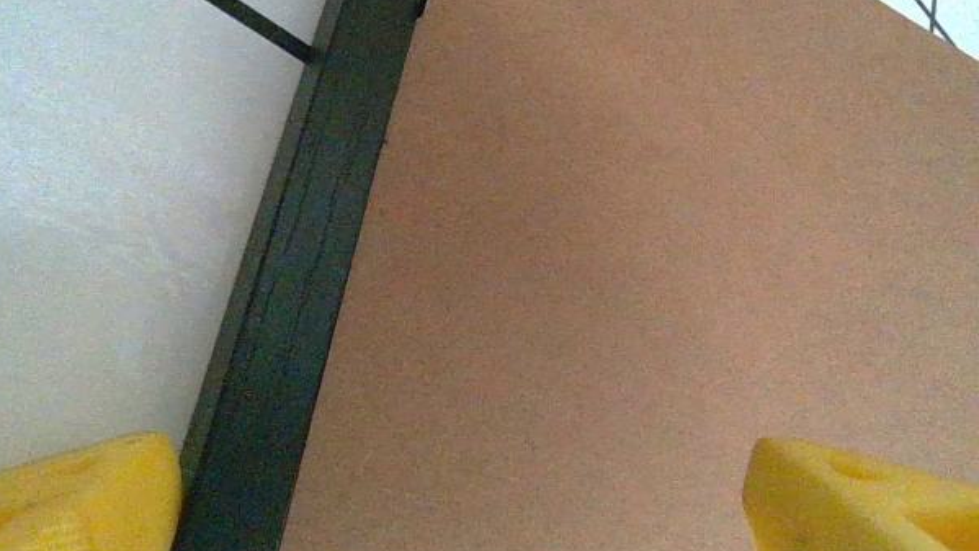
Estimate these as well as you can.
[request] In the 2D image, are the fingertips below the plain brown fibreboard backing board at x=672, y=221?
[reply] Yes.
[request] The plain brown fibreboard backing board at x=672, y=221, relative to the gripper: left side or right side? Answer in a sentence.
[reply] To bring the tool in line with the plain brown fibreboard backing board at x=672, y=221, nudge it right.
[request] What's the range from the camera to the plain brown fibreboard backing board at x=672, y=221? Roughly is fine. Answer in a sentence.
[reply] Measured from the camera, the plain brown fibreboard backing board at x=672, y=221 is 18 centimeters away.
